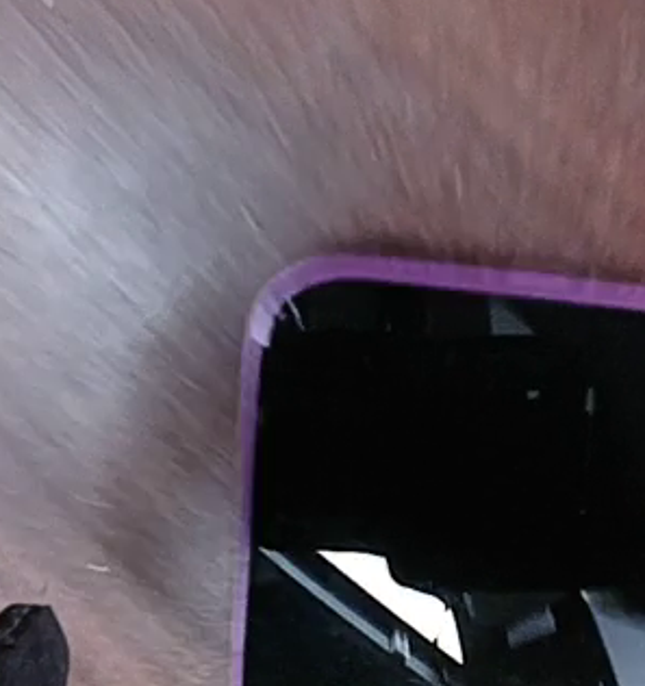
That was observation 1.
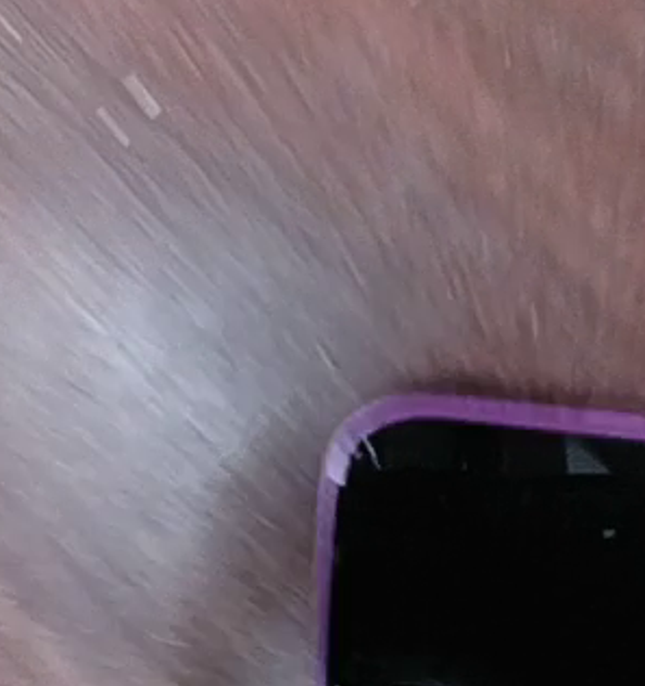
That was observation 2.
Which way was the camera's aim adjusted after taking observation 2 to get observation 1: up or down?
down

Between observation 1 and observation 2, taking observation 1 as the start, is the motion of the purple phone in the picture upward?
no

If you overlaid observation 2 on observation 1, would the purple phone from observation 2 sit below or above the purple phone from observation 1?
below

